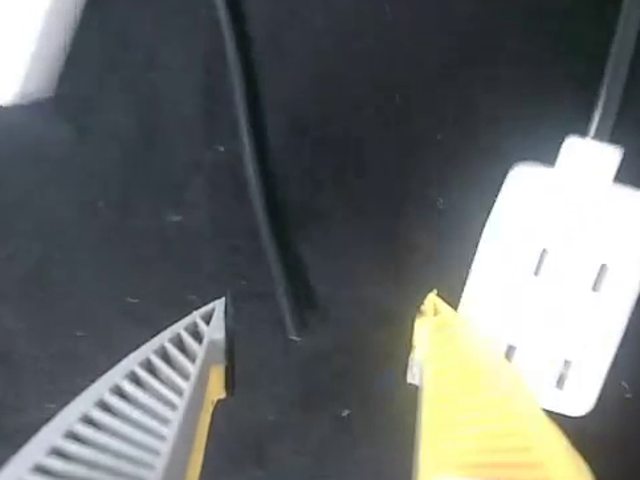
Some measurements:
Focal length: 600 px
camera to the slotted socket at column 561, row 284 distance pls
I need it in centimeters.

13.0cm

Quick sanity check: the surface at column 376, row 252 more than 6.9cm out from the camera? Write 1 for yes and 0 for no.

1

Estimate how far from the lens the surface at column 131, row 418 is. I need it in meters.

0.091m

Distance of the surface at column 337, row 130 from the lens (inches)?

5.6in

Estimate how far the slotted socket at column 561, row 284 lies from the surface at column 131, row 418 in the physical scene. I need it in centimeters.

9.0cm

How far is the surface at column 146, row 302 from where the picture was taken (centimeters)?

15.5cm

